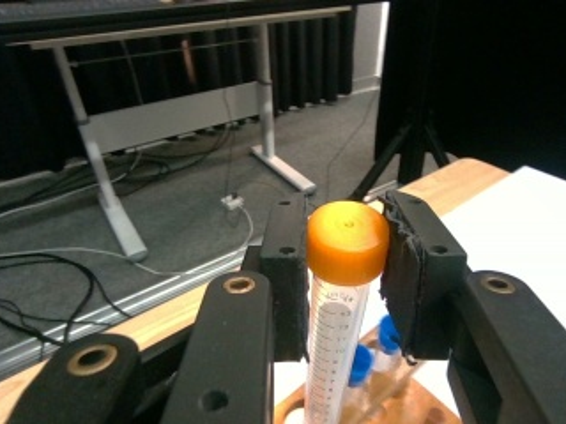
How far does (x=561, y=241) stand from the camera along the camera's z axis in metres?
0.430

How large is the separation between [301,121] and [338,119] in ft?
0.762

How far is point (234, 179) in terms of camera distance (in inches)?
71.36

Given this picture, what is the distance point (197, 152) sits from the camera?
2.031 meters

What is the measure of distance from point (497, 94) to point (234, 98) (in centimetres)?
105.2

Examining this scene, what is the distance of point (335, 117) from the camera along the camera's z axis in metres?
2.396

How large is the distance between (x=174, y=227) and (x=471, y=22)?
126.1 cm

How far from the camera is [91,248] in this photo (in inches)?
57.04

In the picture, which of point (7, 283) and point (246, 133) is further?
point (246, 133)

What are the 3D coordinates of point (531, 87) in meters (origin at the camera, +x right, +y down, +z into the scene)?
(0.691, -0.348, 1.017)

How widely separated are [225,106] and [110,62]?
51.2 cm

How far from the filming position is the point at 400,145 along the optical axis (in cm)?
156.2

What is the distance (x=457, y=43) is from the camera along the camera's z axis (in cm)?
122.9

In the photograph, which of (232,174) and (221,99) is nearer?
(221,99)

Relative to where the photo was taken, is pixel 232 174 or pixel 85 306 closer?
pixel 85 306

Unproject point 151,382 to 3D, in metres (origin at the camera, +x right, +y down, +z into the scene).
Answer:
(-0.022, 0.029, 0.066)

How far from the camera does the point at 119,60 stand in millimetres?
1697

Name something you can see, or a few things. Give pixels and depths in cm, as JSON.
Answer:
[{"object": "orange-capped tube", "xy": [342, 310], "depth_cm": 9.7}]
